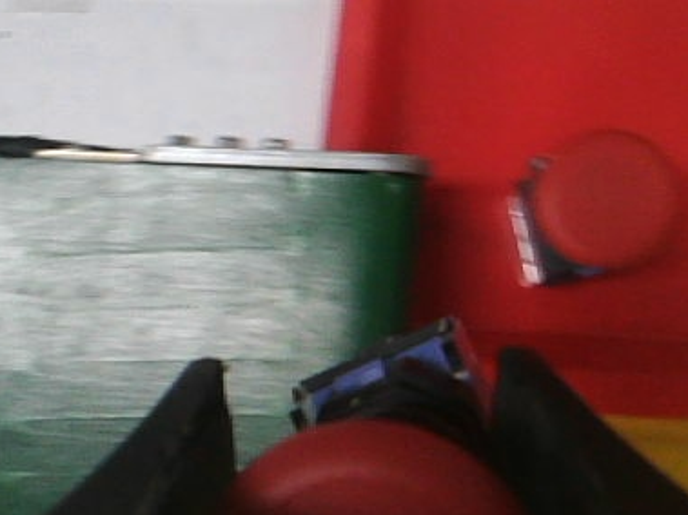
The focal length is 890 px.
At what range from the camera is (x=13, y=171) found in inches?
10.02

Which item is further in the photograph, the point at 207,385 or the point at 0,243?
the point at 0,243

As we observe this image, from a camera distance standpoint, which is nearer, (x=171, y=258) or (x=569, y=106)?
(x=171, y=258)

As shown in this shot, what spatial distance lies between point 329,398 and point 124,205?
0.143 m

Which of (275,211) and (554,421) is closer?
(554,421)

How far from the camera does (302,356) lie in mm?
246

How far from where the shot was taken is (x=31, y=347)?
0.825 feet

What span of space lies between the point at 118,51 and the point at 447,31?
121 millimetres

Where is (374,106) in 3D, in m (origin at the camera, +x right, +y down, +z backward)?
(0.011, -0.052, -0.301)

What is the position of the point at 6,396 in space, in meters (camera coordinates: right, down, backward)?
(-0.092, 0.038, -0.251)

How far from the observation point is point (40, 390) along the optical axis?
25.1 cm

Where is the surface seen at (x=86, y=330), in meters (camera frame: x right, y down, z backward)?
(-0.071, 0.020, -0.251)

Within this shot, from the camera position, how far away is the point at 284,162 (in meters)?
0.249

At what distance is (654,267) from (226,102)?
0.527 feet

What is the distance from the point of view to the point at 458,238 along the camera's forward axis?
308 mm

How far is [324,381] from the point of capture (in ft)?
0.445

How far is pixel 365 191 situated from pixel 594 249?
63mm

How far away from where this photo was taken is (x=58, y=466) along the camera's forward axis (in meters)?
0.249

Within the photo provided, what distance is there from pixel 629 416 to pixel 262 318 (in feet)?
0.376

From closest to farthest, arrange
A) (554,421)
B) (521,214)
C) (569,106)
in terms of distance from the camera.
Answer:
(554,421) < (521,214) < (569,106)

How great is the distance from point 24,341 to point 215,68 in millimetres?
124

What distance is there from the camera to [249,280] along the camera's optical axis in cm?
24.9

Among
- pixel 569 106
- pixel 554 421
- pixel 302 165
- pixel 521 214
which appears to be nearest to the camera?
pixel 554 421
